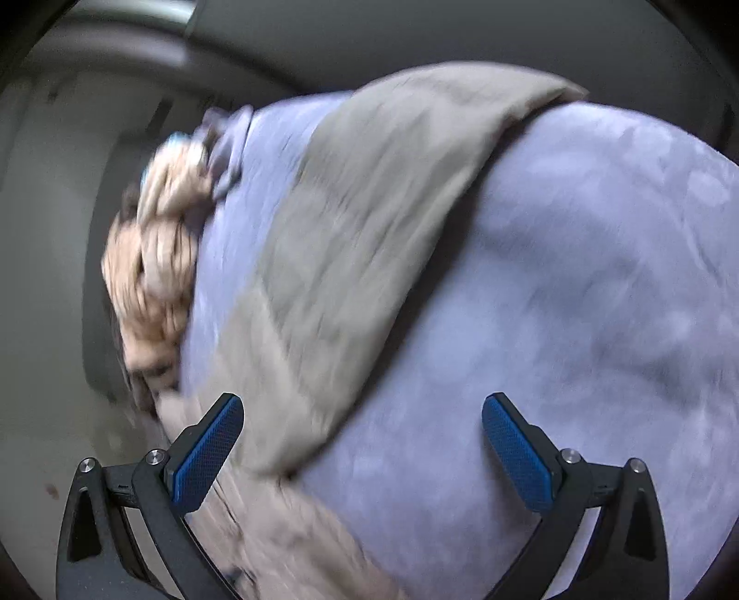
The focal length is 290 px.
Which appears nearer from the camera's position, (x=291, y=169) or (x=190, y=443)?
(x=190, y=443)

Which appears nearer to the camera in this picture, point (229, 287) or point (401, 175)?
point (401, 175)

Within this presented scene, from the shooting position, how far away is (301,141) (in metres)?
0.18

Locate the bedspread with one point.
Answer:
(578,301)

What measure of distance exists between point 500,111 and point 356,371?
0.13 m

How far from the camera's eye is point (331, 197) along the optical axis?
153 millimetres

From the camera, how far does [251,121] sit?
0.28 meters

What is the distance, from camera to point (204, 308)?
33.3 centimetres

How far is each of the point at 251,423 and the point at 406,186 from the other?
0.20 m

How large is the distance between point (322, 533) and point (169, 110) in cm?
189.2

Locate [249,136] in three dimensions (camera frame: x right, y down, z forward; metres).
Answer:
(-0.133, -0.211, 0.273)

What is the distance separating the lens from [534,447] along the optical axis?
0.209ft

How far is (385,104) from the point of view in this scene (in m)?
0.12

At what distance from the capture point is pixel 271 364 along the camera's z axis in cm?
18.8

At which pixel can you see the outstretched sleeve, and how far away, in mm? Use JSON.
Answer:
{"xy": [369, 222], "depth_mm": 130}

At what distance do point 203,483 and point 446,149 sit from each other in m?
0.15

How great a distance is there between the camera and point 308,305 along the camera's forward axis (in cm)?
16.2

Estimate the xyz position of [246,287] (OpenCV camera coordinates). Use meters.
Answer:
(-0.097, -0.022, 0.228)
